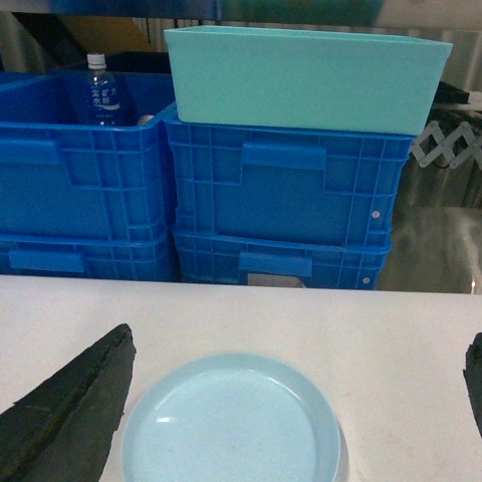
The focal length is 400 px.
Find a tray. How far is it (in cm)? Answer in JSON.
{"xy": [233, 427], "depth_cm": 36.8}
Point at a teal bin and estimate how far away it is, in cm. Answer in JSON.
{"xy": [301, 79], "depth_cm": 45.7}
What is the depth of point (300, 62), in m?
0.45
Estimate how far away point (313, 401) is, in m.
0.39
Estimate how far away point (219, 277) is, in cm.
61.2
